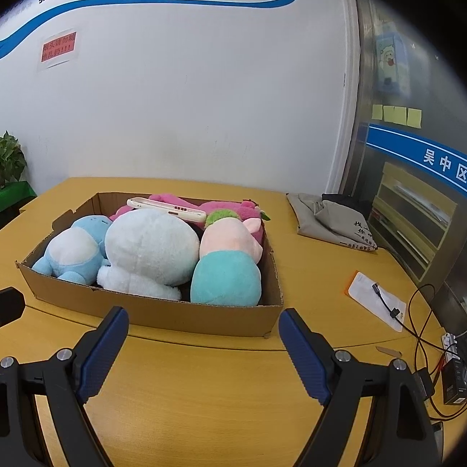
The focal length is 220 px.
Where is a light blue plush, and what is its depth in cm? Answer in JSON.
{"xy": [226, 277], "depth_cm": 29.7}
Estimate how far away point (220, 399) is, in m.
0.244
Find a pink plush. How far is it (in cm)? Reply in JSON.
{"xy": [228, 233], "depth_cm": 34.2}
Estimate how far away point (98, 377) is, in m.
0.074
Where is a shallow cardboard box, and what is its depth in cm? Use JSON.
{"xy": [182, 316], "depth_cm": 30.8}
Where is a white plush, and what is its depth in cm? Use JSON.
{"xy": [152, 249], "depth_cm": 31.3}
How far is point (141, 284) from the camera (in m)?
0.320
